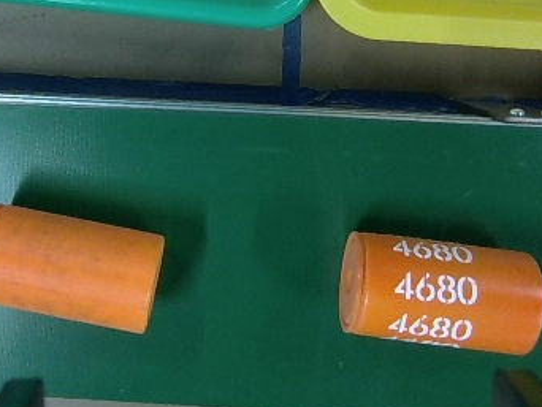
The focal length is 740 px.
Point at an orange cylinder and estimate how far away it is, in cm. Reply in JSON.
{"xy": [408, 290], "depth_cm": 31.7}
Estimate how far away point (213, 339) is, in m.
0.36
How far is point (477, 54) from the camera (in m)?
0.40
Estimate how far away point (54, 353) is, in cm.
36.3
